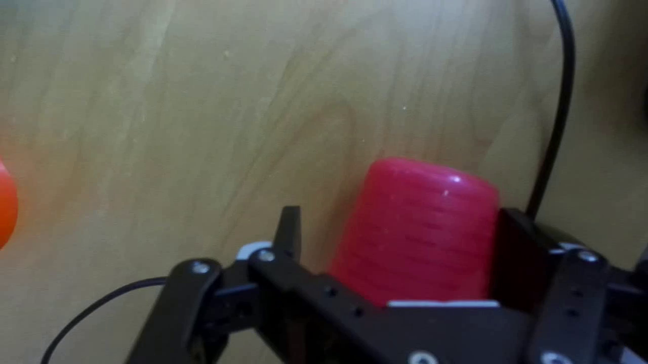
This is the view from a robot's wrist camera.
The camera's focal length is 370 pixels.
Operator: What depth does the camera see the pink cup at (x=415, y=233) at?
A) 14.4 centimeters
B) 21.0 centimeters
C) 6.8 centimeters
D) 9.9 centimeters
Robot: A)
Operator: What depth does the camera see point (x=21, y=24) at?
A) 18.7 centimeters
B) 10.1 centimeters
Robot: A)
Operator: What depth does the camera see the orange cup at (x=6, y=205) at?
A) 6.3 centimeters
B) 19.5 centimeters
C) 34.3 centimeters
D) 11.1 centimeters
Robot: B)
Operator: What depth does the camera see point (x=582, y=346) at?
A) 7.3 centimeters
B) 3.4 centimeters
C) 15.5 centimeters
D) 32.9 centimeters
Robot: A)
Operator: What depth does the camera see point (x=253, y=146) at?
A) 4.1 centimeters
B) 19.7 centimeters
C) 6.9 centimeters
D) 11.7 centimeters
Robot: B)
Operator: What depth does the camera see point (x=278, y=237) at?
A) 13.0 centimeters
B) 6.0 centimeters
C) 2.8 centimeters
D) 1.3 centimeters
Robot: A)
